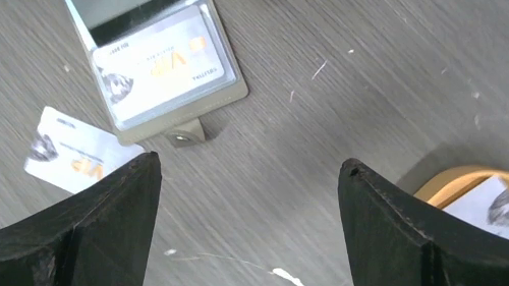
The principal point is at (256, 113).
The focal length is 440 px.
(1) how far away is the white credit card marked VIP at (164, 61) from the gripper's fingertips in x, y and z? use inches and camera axes x right, y down, z forward, measuring from the fingertips.
Solution: [-2.4, -2.2, 6.4]
